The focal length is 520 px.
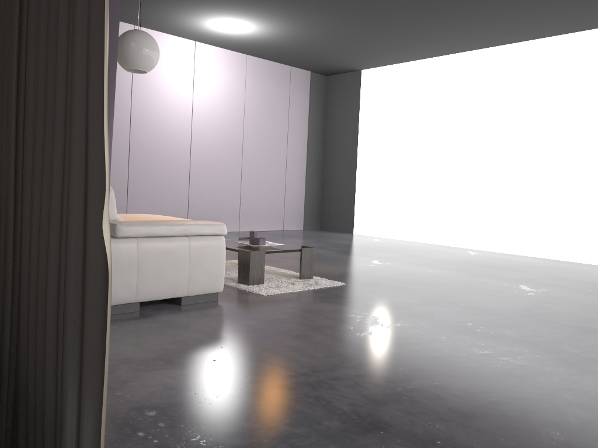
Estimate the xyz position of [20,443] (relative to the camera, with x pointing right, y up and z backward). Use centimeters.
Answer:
(-71, -63, -133)

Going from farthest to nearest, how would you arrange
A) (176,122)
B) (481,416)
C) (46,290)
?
(176,122) → (481,416) → (46,290)

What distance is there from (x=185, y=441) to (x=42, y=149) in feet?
3.17

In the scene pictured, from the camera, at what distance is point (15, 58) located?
4.62 ft

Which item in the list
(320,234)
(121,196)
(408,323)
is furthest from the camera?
(320,234)

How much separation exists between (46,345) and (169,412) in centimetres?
76

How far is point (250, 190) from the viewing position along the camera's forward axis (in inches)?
351

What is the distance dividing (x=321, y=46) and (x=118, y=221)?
569 cm

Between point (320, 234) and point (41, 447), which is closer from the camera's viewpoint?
point (41, 447)

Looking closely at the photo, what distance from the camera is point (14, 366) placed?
1447 mm

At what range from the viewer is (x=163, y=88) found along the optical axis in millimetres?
7714

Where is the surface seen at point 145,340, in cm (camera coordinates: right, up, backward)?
(-76, -70, -255)

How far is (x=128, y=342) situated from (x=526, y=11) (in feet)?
19.0

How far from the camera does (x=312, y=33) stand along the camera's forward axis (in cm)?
736

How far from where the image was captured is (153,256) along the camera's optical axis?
313cm

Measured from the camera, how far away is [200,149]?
819cm

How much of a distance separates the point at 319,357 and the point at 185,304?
1.23 meters

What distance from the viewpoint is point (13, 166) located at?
55.6 inches

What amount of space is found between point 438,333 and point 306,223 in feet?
22.9

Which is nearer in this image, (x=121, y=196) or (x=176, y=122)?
(x=121, y=196)

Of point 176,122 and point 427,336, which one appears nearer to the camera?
point 427,336

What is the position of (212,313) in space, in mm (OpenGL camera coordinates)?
(-529, -703, -3155)

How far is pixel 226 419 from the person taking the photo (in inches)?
68.4
